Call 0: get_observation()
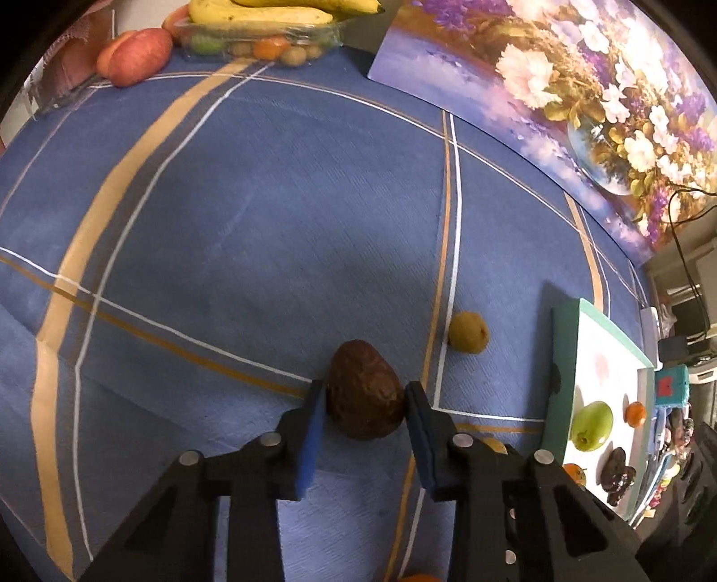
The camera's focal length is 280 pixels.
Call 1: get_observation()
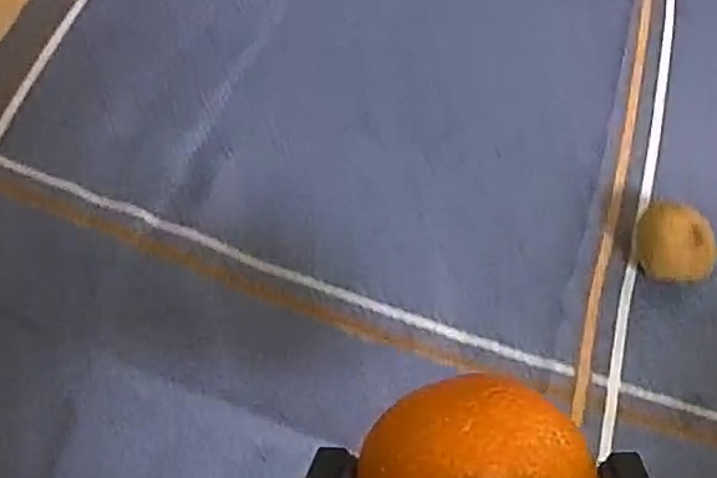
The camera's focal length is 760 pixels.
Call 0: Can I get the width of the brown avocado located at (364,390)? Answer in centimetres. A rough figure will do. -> 3 cm
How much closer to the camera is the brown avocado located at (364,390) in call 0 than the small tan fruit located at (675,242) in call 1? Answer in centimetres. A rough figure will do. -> 11 cm
